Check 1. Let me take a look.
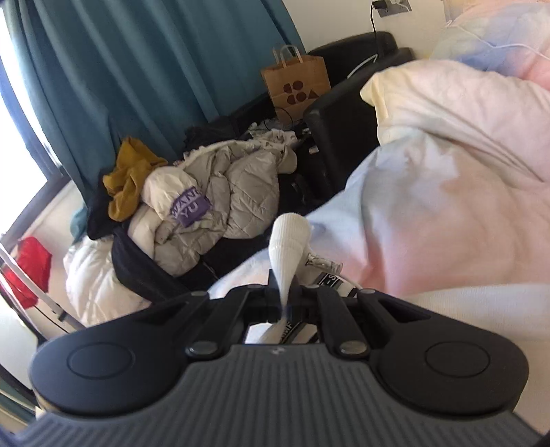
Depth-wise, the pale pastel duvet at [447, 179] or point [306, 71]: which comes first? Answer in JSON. {"answer": "pale pastel duvet at [447, 179]"}
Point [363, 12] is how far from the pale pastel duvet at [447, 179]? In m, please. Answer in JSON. {"answer_m": 1.179}
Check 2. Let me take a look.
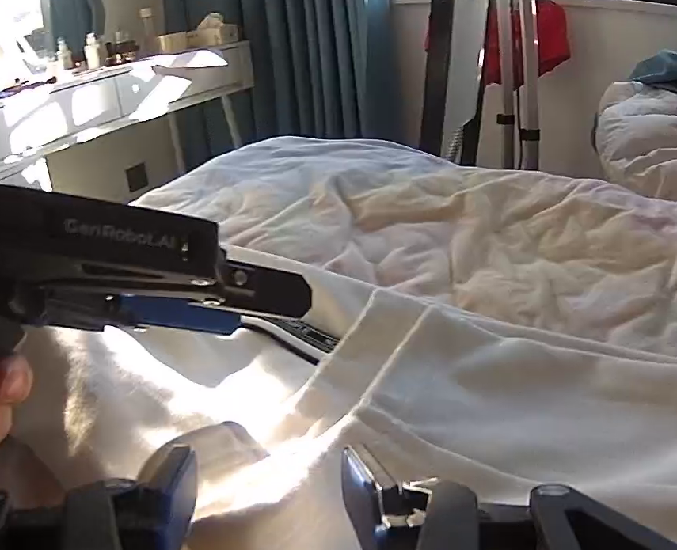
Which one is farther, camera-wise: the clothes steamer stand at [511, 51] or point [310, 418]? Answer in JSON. {"answer": "clothes steamer stand at [511, 51]"}
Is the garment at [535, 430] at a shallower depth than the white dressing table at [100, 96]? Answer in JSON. {"answer": true}
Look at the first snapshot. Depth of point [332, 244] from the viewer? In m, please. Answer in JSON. {"answer_m": 0.225}
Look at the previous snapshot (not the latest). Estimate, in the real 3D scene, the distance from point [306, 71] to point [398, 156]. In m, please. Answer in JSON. {"answer_m": 0.965}
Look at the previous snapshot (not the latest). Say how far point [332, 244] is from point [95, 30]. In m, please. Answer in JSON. {"answer_m": 1.316}
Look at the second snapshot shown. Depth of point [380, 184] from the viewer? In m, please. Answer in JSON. {"answer_m": 0.624}
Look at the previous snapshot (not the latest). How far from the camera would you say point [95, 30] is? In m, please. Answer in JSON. {"answer_m": 0.709}
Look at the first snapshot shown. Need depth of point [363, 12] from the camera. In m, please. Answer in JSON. {"answer_m": 0.913}
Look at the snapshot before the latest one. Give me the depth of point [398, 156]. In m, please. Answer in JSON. {"answer_m": 0.276}
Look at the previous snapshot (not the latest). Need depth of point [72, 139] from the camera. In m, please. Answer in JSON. {"answer_m": 0.758}
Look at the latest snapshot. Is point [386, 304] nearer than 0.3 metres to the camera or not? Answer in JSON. {"answer": false}
